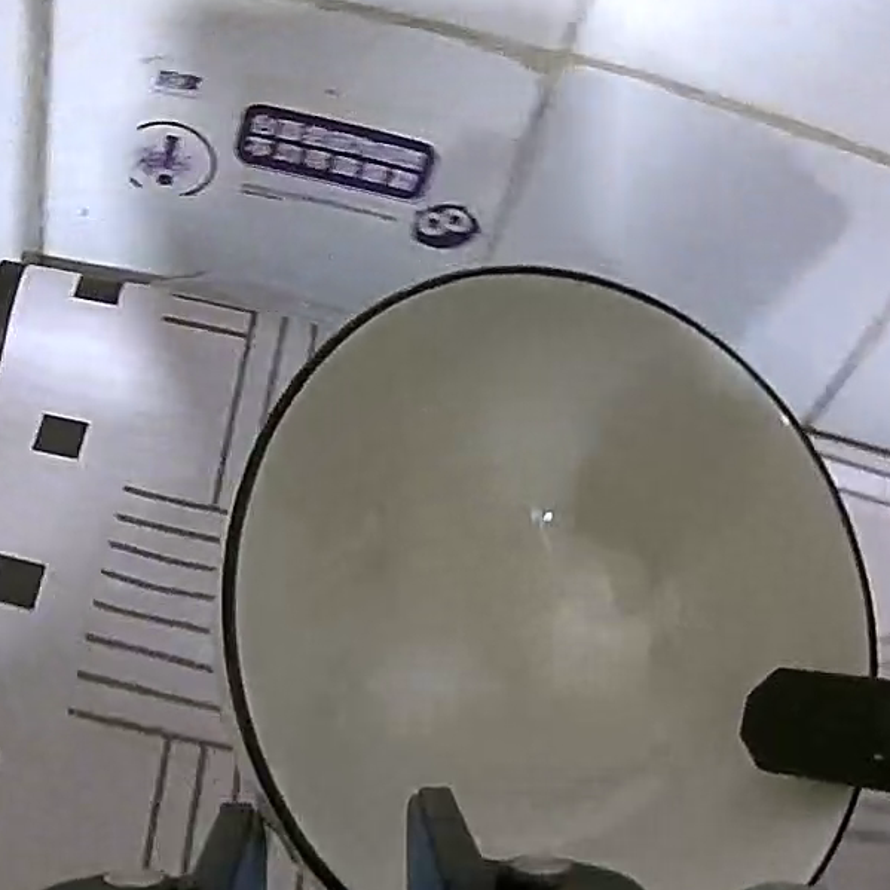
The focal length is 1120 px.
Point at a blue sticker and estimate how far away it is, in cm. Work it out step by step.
Position in the image: (311, 147)
Endpoints: (239, 130), (430, 175)
Span in the image = sqrt((430 - 239)^2 + (175 - 130)^2) = 196 px
True span ≈ 6.1 cm
Distance from the camera = focal length * true span / span in the image = 1120 * 6.1 / 196 = 34.9 cm
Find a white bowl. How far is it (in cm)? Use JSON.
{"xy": [525, 543], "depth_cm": 19.4}
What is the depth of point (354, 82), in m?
0.308
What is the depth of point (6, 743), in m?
0.284
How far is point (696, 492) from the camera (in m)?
0.190
